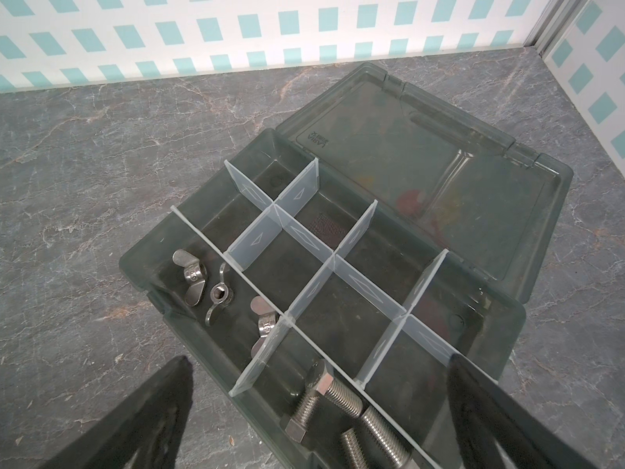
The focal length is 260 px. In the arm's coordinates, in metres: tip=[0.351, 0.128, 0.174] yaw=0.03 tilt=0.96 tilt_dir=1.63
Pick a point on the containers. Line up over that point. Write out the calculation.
Containers: pixel (140, 264)
Spot straight below the gripper: (323, 375)
Gap right in the picture ≈ -0.173 m
Gap up in the picture ≈ 0.088 m
Picture right, in the arm's axes = (cos(yaw), sin(yaw)) = (cos(0.03), sin(0.03)) = (1.000, 0.030)
Picture up, in the arm's axes = (-sin(yaw), cos(yaw)) = (-0.030, 1.000)
Move = gap right · picture right + gap up · picture up = -0.173 · (1.000, 0.030) + 0.088 · (-0.030, 1.000) = (-0.176, 0.083) m
Goal = tip + move = (0.351, 0.128) + (-0.176, 0.083) = (0.175, 0.211) m
Distance to move = √((-0.176)² + 0.083²) = 0.195 m
Lined up before the move (within 0.02 m)? 0.195 ≥ 0.02, so no
